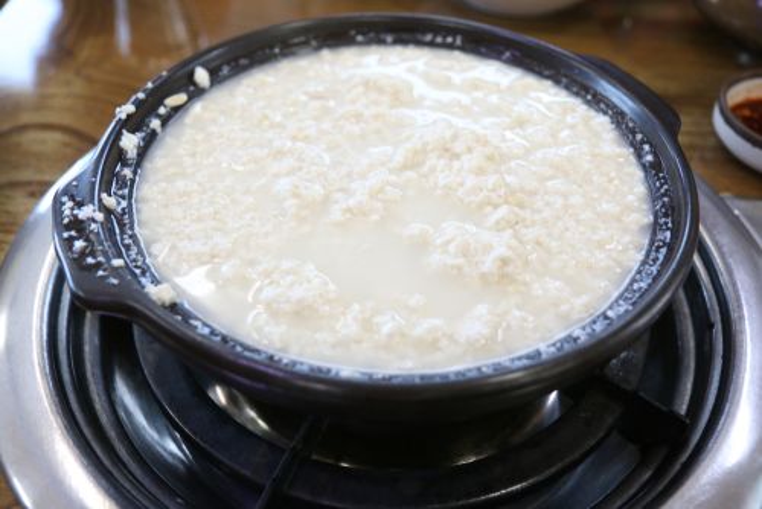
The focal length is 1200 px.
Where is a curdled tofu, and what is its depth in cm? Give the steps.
Location: (392, 206)
Opposite edges: (104, 201), (648, 215)
Apparent size = √((648 − 104)² + (215 − 201)²) = 544 px
Physical size ≈ 23.5 cm
Depth = focal length × physical size / apparent size = 1200 × 23.5 / 544 = 51.8 cm
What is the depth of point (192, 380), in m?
0.517
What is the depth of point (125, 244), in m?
0.478
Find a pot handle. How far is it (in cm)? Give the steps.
Location: (87, 241)
Opposite edges: (72, 168), (102, 310)
Apparent size = √((102 − 72)² + (310 − 168)²) = 145 px
Physical size ≈ 5.6 cm
Depth = focal length × physical size / apparent size = 1200 × 5.6 / 145 = 46.3 cm
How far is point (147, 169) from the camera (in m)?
0.528
